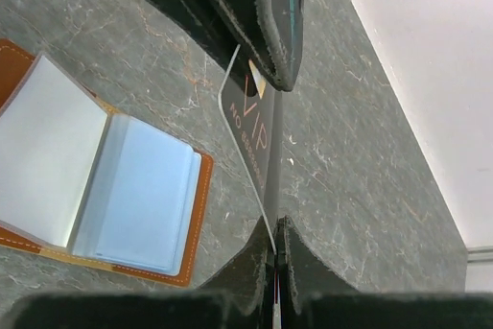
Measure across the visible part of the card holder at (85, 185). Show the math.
Physical span ≈ 10.0 cm
Edge pixels: (65, 260), (100, 99)
Span in pixels = sqrt((100 - 65)^2 + (260 - 99)^2) = 165 px
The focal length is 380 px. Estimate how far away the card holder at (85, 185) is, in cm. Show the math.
Distance = focal length * physical span / span in pixels = 380 * 10.0 / 165 = 23.0 cm
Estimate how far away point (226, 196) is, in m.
0.318
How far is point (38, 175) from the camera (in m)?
0.203
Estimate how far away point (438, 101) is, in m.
0.682
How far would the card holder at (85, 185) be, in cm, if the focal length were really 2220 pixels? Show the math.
Distance = focal length * physical span / span in pixels = 2220 * 10.0 / 165 = 134.5 cm
